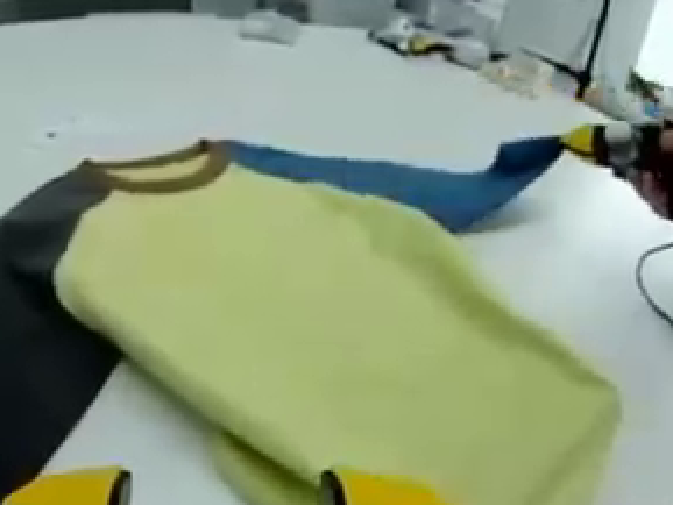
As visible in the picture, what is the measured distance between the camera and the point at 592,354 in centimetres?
36.6

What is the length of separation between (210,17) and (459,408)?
1.122 m

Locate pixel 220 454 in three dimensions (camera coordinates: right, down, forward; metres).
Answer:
(-0.049, 0.091, 0.205)

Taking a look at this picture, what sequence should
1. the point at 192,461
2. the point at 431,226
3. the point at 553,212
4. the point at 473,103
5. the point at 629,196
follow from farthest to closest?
the point at 473,103 → the point at 629,196 → the point at 553,212 → the point at 431,226 → the point at 192,461

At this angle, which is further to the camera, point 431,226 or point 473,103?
point 473,103

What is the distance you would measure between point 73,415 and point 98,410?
0.045 feet

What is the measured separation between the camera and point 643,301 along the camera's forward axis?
477mm

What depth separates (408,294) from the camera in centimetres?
35.3

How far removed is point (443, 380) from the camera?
291mm

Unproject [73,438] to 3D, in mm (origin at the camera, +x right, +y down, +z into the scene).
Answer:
(-115, 86, 190)

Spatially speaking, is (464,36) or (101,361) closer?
(101,361)

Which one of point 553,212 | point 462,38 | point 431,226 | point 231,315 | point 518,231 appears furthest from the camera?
point 462,38

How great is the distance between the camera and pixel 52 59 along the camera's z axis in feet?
1.972

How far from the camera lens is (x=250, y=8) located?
2.178 meters

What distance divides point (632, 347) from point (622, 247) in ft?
0.778

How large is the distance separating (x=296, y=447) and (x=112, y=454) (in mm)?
83

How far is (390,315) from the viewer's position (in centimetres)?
32.8

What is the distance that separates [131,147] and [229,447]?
1.062 ft

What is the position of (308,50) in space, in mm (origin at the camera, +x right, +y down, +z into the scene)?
(-45, -425, 983)

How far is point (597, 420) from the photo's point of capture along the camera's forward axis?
0.296m

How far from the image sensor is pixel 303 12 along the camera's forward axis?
8.037 ft

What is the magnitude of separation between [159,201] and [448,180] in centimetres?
33.0

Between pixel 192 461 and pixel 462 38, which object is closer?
pixel 192 461
